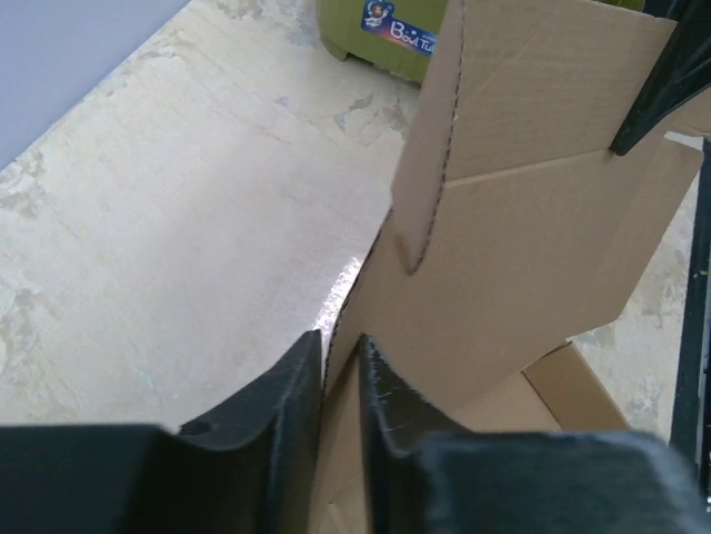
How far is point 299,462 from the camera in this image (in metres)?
0.09

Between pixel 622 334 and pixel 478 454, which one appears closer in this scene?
pixel 478 454

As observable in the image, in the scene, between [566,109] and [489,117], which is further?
[566,109]

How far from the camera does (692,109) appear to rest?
238mm

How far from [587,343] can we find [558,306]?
209 mm

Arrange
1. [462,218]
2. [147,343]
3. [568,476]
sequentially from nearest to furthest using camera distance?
[568,476] → [462,218] → [147,343]

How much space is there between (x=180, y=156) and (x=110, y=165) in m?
0.07

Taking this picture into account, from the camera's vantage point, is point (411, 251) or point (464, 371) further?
point (464, 371)

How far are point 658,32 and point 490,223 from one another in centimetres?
10.9

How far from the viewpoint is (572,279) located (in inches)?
10.72

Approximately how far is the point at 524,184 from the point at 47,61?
0.46 meters

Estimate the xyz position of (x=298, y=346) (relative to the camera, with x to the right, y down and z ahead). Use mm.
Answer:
(-19, 22, 128)

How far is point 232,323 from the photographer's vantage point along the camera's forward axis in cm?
39.3

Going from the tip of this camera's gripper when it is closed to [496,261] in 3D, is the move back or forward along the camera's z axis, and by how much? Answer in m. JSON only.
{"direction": "forward", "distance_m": 0.049}

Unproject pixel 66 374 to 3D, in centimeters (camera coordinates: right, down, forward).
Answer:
(-24.3, 8.5, 35.1)

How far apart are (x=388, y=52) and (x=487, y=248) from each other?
39.8 cm

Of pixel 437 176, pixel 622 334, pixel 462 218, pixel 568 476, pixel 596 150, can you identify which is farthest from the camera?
pixel 622 334

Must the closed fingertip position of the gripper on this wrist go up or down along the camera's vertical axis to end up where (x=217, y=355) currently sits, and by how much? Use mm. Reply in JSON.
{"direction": "down", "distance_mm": 50}

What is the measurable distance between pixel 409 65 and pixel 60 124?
38.4 centimetres

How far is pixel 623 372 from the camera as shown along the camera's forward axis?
44.3 cm

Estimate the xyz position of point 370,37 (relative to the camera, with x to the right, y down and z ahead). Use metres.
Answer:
(0.009, -0.266, 0.491)

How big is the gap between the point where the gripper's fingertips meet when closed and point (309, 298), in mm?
270

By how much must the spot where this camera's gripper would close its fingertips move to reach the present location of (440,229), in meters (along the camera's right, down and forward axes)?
(0.037, -0.039, 0.010)

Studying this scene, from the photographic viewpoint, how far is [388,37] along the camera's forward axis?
0.48m

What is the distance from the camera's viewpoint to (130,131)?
45.3cm

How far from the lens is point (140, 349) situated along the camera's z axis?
37.0 centimetres

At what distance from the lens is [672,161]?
0.28 meters
